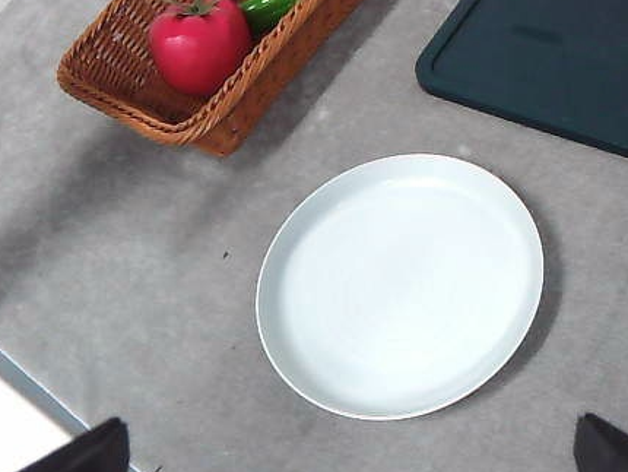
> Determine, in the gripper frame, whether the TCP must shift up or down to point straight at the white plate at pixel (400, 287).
Down.
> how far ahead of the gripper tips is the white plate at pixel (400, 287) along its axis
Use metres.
About 0.290m.
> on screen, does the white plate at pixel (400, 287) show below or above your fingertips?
Above.
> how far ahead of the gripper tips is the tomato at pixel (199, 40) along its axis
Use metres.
About 0.426m.
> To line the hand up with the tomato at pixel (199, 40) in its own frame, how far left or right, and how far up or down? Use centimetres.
Left: 11.5cm, then up: 6.0cm.
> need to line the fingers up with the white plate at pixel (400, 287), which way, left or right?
Right.
